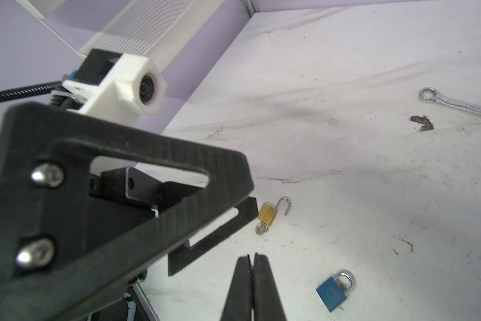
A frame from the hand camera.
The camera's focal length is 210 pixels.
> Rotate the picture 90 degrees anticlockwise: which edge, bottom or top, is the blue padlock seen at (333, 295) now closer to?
top
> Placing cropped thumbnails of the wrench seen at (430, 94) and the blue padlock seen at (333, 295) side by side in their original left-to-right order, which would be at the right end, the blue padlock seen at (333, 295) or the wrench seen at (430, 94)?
the wrench
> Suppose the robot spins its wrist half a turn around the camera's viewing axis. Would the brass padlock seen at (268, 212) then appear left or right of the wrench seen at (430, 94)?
right
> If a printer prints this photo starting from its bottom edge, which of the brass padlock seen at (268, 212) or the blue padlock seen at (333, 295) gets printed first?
the blue padlock
